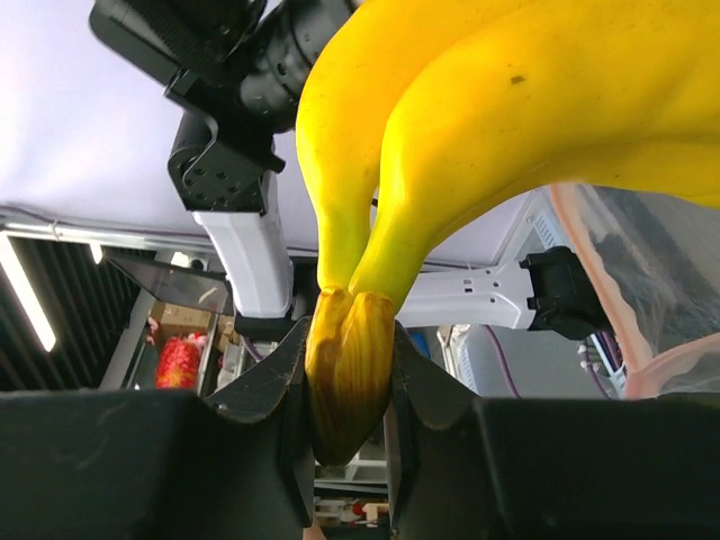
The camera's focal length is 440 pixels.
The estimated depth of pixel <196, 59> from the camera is 0.211 m.
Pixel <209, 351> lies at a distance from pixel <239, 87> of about 3.996 m.
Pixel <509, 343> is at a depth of 0.790 m.
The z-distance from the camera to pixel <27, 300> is 2.774 m.
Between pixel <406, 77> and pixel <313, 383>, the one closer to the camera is pixel <313, 383>.
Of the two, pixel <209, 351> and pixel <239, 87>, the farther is pixel <209, 351>.
